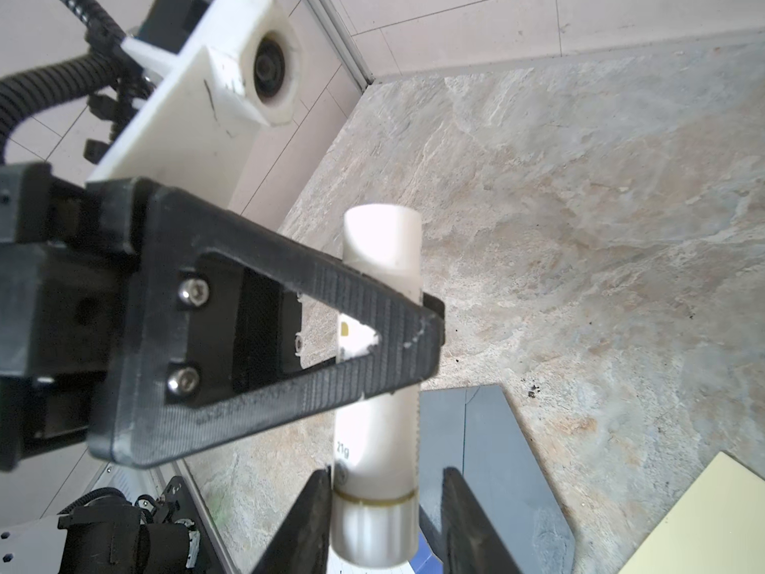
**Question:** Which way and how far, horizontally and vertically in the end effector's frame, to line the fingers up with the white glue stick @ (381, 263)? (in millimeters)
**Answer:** right 2 mm, up 52 mm

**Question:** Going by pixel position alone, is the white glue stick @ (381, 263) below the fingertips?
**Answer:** no

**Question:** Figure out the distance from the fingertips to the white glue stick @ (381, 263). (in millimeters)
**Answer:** approx. 59 mm

